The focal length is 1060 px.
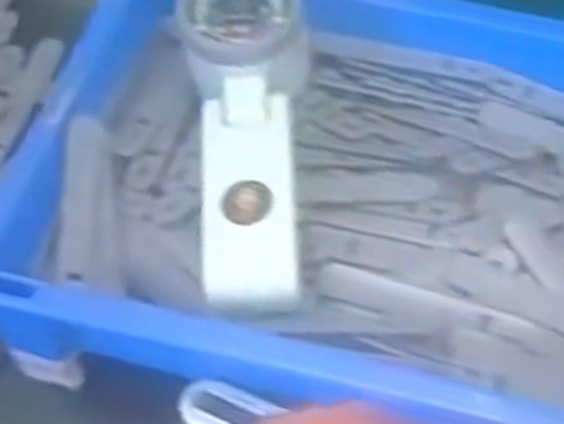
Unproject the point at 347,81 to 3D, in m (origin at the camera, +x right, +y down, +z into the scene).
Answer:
(0.032, -0.064, 0.522)

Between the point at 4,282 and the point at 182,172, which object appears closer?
the point at 4,282

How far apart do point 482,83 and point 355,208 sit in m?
0.096

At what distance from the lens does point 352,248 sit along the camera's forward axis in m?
0.472

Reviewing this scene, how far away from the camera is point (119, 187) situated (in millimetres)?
490

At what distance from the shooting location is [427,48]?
0.525 meters

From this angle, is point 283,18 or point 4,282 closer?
point 4,282

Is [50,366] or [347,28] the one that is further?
[347,28]

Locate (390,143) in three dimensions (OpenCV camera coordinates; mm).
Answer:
(51, -33, 501)

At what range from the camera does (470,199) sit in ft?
1.556

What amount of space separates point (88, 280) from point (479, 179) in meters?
0.183

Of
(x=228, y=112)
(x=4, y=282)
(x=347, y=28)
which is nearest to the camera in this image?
(x=4, y=282)

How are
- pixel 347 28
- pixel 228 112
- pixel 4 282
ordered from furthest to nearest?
pixel 347 28 > pixel 228 112 > pixel 4 282

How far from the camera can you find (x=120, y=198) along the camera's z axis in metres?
0.487

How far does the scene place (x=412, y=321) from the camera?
44.1cm

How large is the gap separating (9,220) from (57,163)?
3.5 cm

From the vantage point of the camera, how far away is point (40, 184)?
465mm

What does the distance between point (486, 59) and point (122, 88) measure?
17.8 cm

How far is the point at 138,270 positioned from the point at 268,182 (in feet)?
0.225

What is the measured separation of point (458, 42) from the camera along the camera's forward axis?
52.3 centimetres

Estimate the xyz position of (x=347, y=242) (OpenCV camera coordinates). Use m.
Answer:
(0.029, 0.014, 0.473)

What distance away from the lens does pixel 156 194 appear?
49.3cm

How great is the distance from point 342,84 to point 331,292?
0.120 metres
